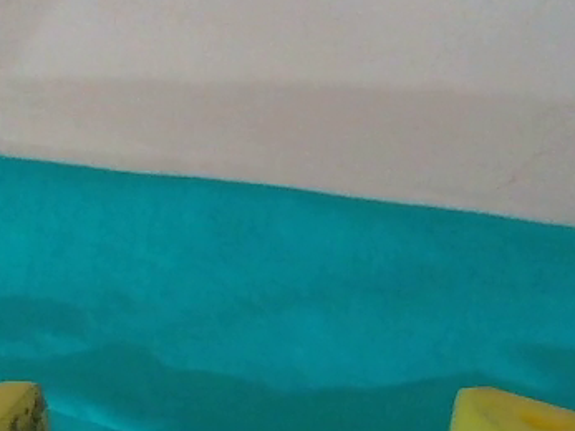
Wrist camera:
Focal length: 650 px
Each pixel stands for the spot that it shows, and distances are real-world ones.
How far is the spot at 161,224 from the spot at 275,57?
7.0 centimetres
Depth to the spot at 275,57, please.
22.5 centimetres
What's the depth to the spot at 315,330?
20.6 centimetres
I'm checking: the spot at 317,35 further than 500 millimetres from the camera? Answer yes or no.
no
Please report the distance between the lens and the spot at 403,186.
21.8 centimetres
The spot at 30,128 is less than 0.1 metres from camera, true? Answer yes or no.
no
